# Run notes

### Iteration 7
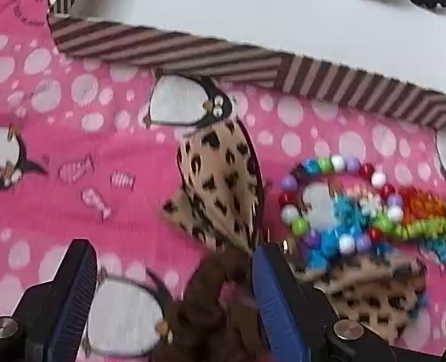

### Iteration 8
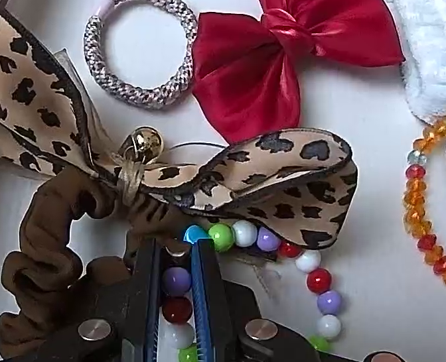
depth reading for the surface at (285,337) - 81 mm
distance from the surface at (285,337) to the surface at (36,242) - 74 mm
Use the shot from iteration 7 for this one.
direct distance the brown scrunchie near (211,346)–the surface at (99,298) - 61 mm
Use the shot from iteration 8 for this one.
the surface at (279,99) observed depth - 159 mm
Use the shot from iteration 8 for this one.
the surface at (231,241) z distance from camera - 138 mm
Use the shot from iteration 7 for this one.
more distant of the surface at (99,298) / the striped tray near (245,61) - the striped tray near (245,61)
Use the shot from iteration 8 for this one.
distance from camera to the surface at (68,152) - 124 mm
